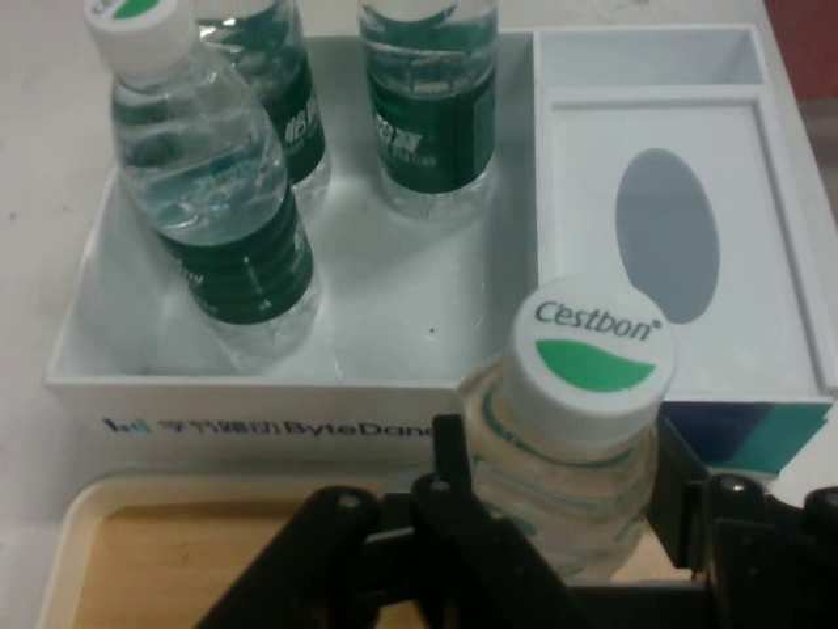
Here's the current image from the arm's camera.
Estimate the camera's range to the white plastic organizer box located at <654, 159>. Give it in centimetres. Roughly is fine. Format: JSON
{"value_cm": 35}
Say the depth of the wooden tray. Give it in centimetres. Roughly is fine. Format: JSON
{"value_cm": 35}
